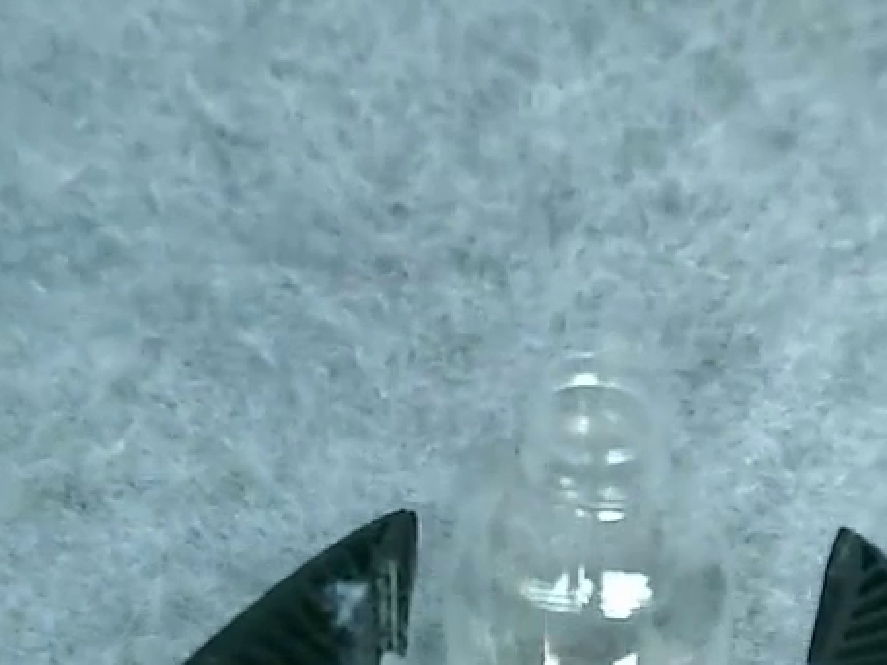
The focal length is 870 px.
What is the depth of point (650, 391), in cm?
13.1
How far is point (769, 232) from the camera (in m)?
0.119
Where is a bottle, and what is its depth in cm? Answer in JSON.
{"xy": [586, 605], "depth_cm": 15.1}
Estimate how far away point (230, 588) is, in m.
0.157
